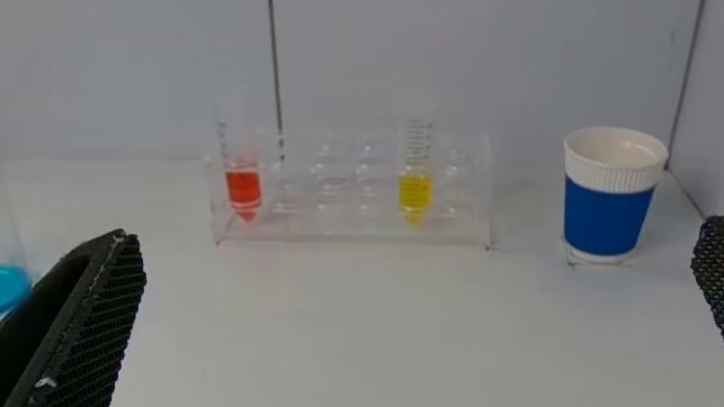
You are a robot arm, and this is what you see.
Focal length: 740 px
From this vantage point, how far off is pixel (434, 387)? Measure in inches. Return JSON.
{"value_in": 18.2}
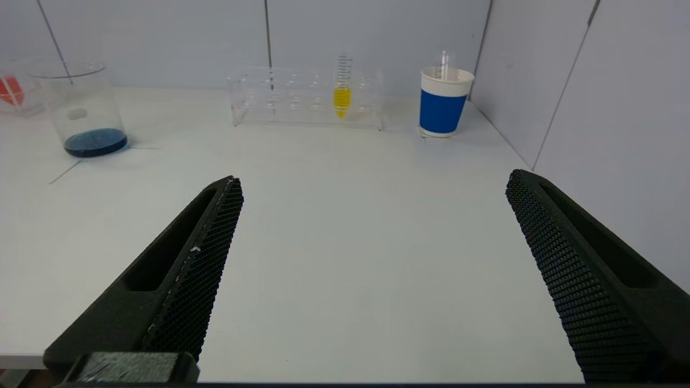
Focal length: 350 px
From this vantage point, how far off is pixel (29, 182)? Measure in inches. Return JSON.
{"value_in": 15.8}
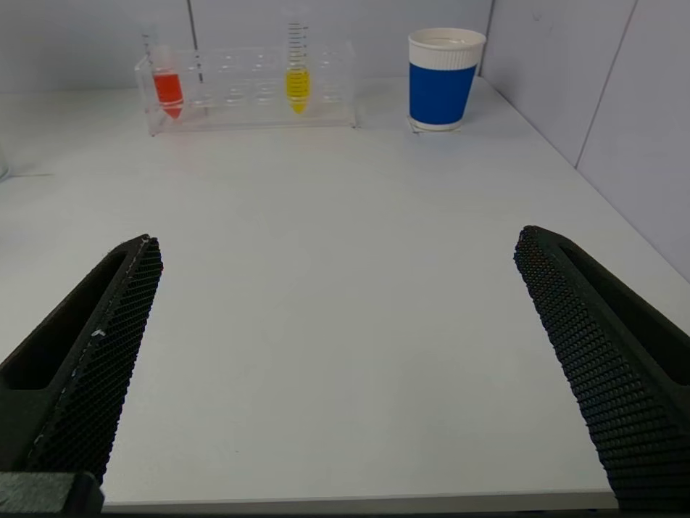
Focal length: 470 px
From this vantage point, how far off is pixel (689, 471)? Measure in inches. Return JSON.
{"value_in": 2.8}
